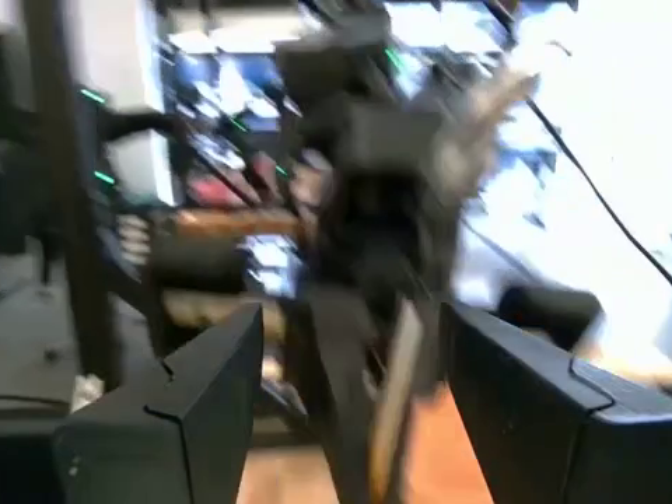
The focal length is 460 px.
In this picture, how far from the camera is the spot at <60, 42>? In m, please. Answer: 0.4 metres
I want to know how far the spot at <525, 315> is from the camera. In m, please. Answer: 0.2 metres
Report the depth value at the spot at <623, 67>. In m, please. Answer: 3.3 metres
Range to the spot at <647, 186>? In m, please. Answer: 3.4 metres
